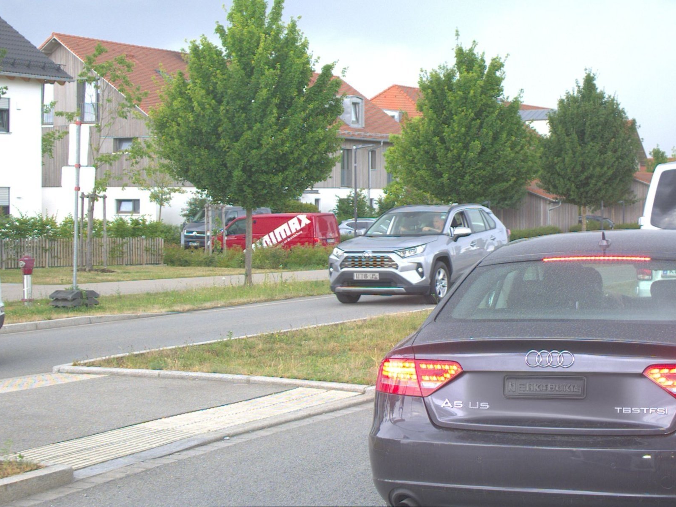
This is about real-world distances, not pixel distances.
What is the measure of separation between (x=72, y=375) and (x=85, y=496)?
557cm

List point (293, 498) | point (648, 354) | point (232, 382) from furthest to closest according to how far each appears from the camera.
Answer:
point (232, 382), point (293, 498), point (648, 354)

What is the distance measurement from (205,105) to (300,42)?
8.67 ft

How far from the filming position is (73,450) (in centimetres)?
939

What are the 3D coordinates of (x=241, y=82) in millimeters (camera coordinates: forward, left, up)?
(32480, 2164, 3815)

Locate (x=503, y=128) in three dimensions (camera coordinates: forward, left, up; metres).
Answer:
(42.79, -4.90, 3.67)

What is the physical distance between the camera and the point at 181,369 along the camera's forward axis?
43.7 feet

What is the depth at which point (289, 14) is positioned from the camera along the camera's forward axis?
33.3 m

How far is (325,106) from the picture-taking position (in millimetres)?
32629

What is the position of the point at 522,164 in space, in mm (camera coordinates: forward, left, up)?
(43093, -5492, 2616)

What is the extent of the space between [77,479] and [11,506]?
2.20 feet

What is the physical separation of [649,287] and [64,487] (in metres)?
3.88

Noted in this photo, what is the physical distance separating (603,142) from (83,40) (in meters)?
27.5

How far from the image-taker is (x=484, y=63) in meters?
44.2

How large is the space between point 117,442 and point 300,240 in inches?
1673

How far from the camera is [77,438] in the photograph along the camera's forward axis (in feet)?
32.5

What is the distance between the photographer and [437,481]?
5707 millimetres

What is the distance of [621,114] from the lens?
2121 inches

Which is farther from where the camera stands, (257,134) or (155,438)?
(257,134)

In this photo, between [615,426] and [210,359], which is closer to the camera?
[615,426]

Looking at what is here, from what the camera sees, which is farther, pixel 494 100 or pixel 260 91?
pixel 494 100

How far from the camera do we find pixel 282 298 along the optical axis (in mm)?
26211

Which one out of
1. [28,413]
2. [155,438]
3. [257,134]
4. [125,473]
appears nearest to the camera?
[125,473]
